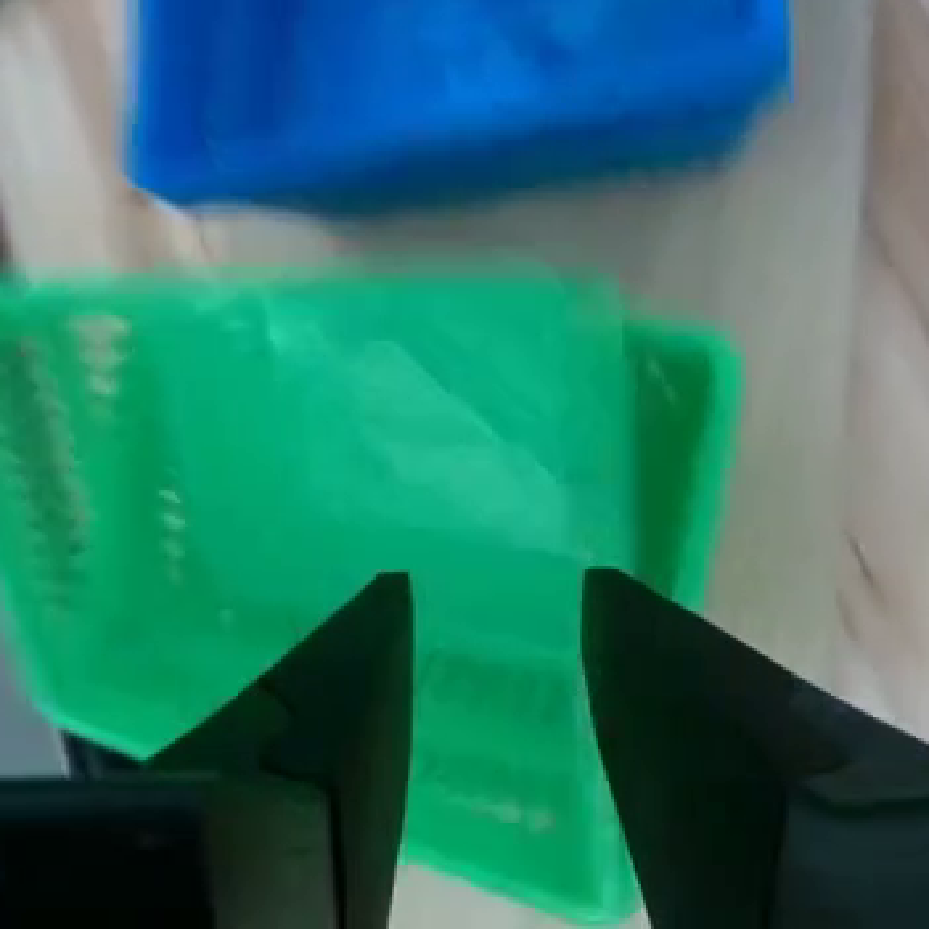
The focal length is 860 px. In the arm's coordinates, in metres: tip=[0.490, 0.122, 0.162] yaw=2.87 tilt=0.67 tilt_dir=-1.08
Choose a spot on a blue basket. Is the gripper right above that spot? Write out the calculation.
Blue basket: pixel (350, 93)
Going straight down, the gripper lands at: (713, 582)
Offset right in the picture ≈ -0.088 m
Offset up in the picture ≈ 0.144 m
Picture right, in the arm's axes = (cos(yaw), sin(yaw)) = (cos(2.87), sin(2.87)) = (-0.963, 0.268)
Picture up, in the arm's axes = (-sin(yaw), cos(yaw)) = (-0.268, -0.963)
Move = offset right * picture right + offset up * picture up = -0.088 * (-0.963, 0.268) + 0.144 * (-0.268, -0.963) = (0.046, -0.162) m
Target = tip + move = (0.490, 0.122) + (0.046, -0.162) = (0.536, -0.040) m
Length of the move = sqrt(0.046^2 + (-0.162)^2) = 0.168 m
Lined up (within 0.02 m)? 0.168 >= 0.02, so no
